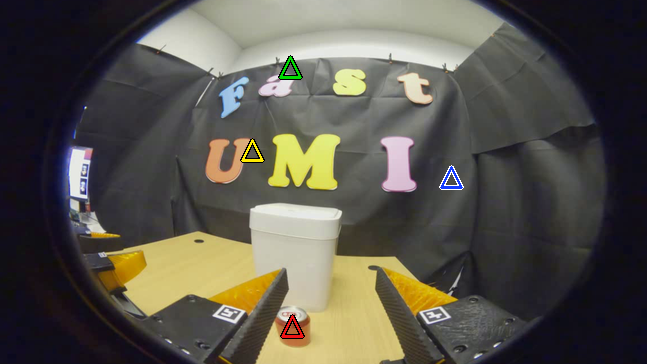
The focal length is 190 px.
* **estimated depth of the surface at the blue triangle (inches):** 28.6
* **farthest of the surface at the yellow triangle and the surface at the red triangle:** surface at the yellow triangle
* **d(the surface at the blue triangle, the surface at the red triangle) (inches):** 36.0
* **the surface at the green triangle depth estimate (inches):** 40.2
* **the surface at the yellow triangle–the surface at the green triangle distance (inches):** 29.2
